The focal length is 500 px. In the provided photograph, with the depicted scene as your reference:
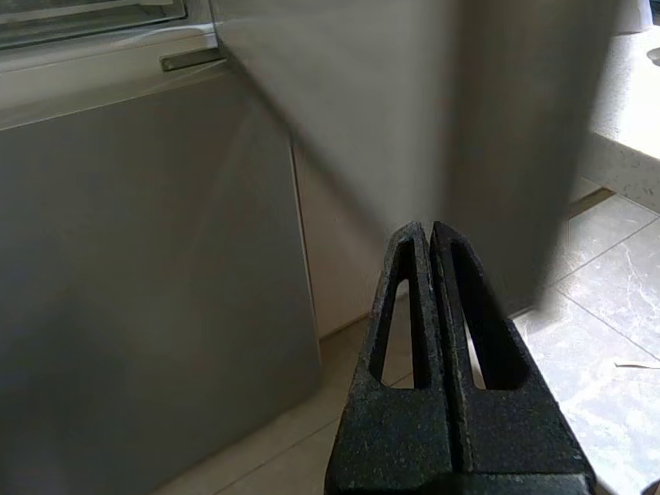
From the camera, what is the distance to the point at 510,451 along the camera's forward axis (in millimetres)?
67

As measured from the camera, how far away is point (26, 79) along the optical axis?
0.565m

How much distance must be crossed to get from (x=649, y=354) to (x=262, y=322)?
0.883 m

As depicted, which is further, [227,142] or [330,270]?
[330,270]

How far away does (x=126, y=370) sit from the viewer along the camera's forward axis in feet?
2.540

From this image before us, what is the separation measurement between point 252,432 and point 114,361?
0.375 metres

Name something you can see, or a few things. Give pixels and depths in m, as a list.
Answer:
- floor tiles (631, 298): 1.205 m

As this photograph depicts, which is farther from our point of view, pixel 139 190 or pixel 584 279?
pixel 584 279

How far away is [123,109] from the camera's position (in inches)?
23.62

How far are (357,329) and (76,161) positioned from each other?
750 mm

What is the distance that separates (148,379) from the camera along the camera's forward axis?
31.67 inches

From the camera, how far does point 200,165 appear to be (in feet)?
2.239

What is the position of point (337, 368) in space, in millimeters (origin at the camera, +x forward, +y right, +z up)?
(1119, 19, -272)

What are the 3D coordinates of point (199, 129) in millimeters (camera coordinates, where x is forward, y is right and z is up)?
(657, -164, 151)

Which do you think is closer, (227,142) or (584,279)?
(227,142)

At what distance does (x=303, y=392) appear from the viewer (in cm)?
105.1

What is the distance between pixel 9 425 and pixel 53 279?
9.02 inches

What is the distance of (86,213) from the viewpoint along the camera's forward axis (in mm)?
633
